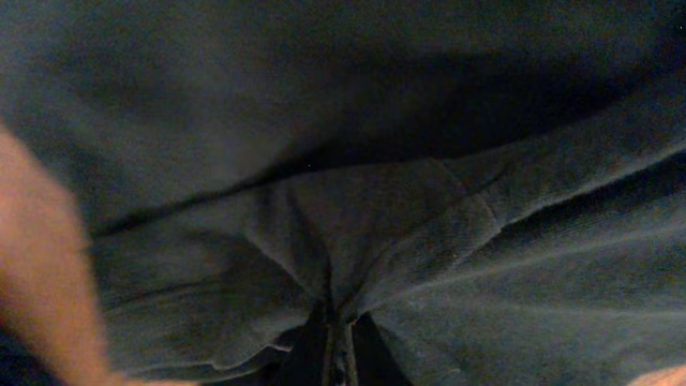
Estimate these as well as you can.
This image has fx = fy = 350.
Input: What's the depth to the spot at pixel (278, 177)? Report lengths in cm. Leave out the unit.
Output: 11.6
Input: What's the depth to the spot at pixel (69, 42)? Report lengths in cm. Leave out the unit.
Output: 10.6
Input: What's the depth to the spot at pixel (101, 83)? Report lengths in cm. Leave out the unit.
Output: 11.1
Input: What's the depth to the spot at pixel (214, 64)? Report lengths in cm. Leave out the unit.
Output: 10.2
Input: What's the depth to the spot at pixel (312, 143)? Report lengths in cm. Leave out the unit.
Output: 10.9
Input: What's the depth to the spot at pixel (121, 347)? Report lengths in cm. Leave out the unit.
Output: 16.3
